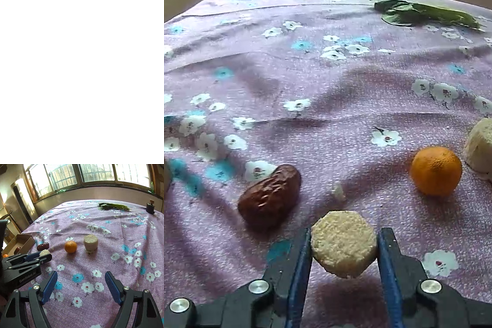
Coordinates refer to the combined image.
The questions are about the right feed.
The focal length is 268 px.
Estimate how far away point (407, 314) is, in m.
0.071
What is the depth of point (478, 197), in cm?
17.1
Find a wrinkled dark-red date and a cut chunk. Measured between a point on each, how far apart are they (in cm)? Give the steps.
Wrinkled dark-red date: pixel (270, 197), depth ≈ 14.5 cm
Cut chunk: pixel (488, 143), depth ≈ 16.6 cm
Difference across the image ≈ 14.5 cm
Depth difference = 16.6 − 14.5 = 2.1 cm
Total distance = √(difference across the image² + depth difference²) = √(14.5² + 2.1²) = 14.7 cm
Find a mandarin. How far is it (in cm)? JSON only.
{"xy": [435, 171], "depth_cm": 15.7}
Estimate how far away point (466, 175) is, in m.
0.184
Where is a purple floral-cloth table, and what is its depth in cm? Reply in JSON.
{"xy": [346, 81], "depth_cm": 24.1}
